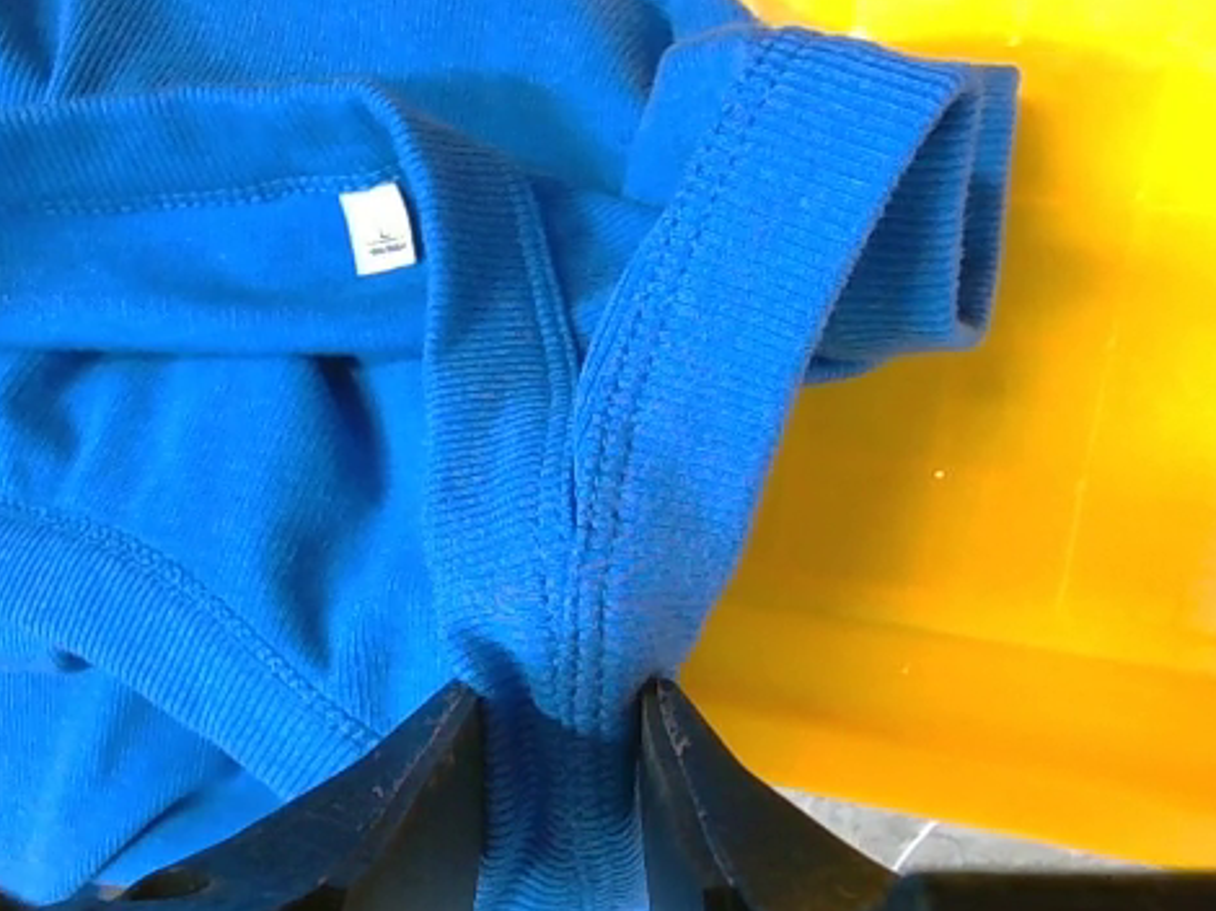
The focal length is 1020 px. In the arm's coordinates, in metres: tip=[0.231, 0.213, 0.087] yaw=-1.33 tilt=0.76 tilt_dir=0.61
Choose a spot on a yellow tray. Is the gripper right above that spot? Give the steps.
Yellow tray: at (1069, 591)
Going straight down, the gripper lands at: (561, 700)
Gap right in the image ≈ 0.074 m
Gap up in the image ≈ 0.007 m
Image right, in the arm's axes = (cos(yaw), sin(yaw)) = (cos(-1.33), sin(-1.33)) = (0.238, -0.971)
Image up, in the arm's axes = (-sin(yaw), cos(yaw)) = (0.971, 0.238)
Move = gap right × image right + gap up × image up = 0.074 × (0.238, -0.971) + 0.007 × (0.971, 0.238) = (0.024, -0.070) m
New position = tip + move = (0.231, 0.213) + (0.024, -0.070) = (0.255, 0.143) m
Length of the move = √(0.024² + (-0.070)²) = 0.074 m
Lined up (within 0.02 m)? 0.074 ≥ 0.02, so no
